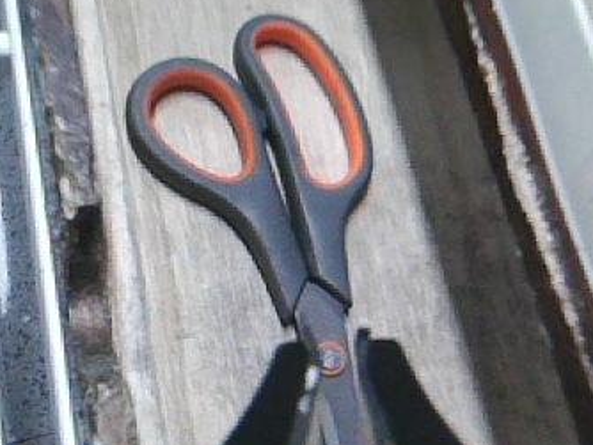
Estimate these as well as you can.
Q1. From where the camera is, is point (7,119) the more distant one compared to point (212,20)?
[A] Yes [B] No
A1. A

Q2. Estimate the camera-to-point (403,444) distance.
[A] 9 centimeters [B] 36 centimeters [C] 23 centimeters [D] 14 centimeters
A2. A

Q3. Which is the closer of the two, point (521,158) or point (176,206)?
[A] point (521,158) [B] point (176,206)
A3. A

